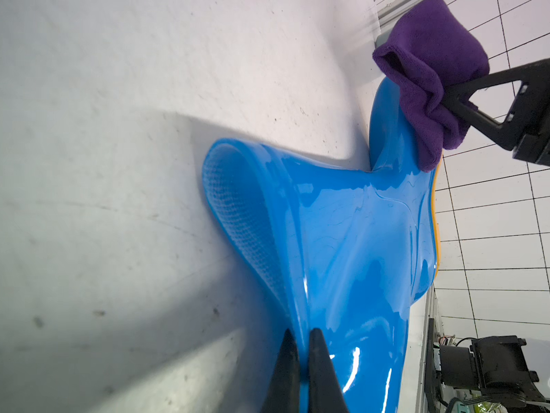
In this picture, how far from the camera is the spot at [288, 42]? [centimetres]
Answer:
About 16.0 centimetres.
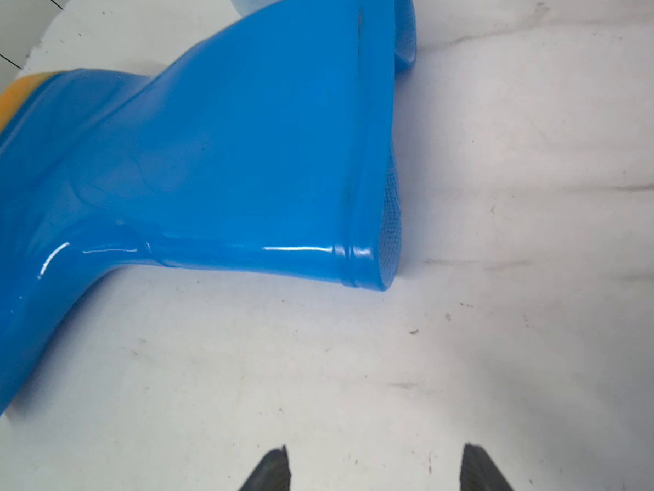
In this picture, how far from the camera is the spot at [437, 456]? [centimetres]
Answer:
About 13.9 centimetres.
